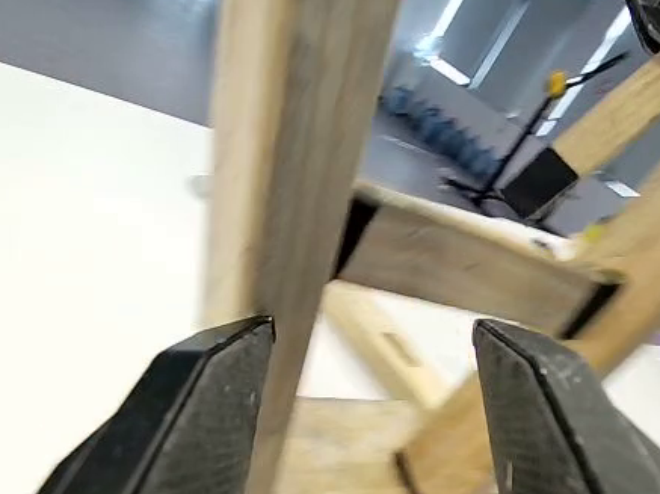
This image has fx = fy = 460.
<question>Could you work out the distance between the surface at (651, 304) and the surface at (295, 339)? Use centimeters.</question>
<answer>11.7 cm</answer>
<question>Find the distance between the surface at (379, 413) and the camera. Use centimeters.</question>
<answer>22.8 cm</answer>
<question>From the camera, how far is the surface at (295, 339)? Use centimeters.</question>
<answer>11.3 cm</answer>
